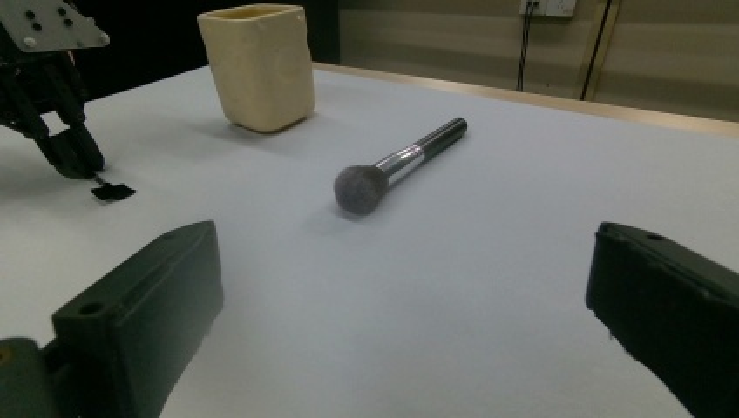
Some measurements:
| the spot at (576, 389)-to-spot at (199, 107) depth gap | 12.2 inches |
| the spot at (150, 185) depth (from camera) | 12.4 inches |
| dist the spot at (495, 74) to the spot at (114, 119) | 52.9 inches |
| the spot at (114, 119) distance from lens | 17.7 inches |
